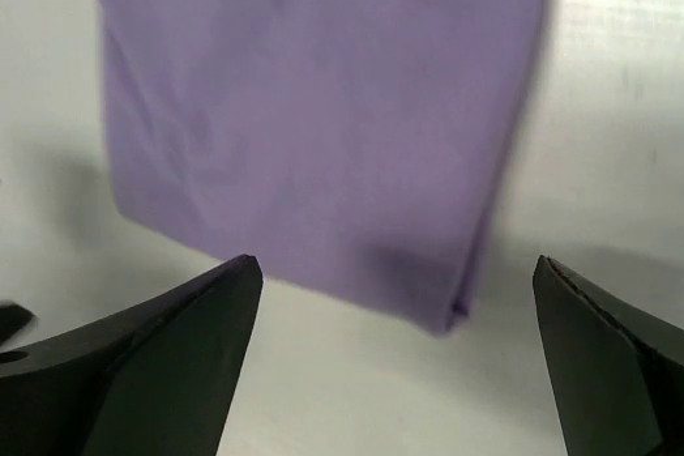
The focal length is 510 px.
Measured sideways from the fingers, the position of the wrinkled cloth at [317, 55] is 38 millimetres left.
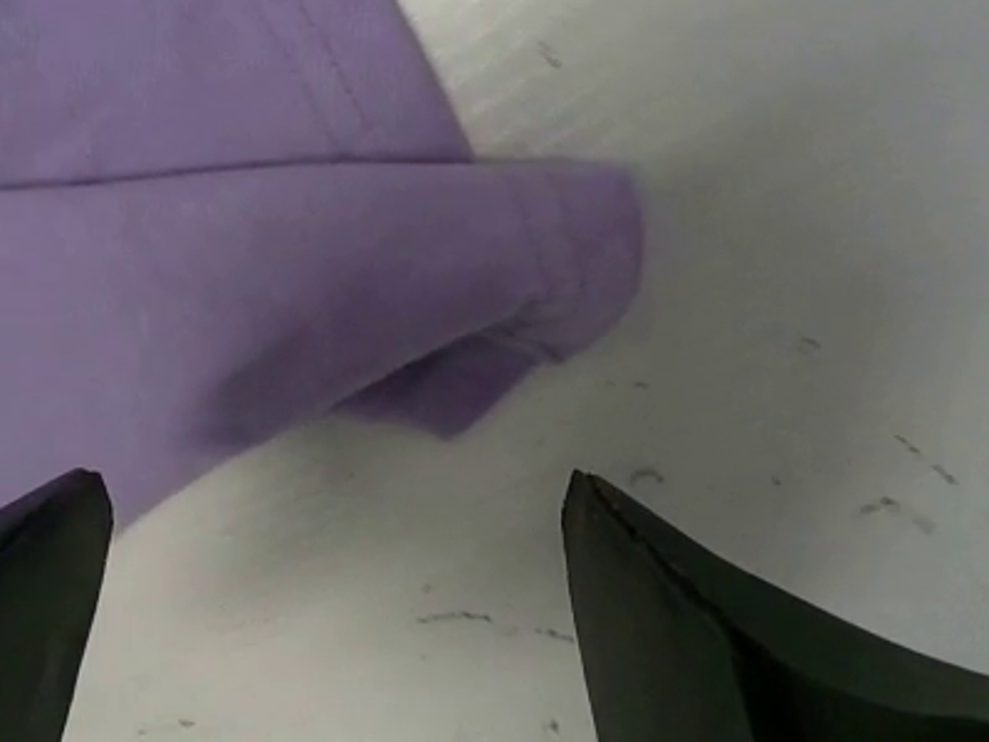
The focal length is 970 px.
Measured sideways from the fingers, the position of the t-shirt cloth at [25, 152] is 56 millimetres left.
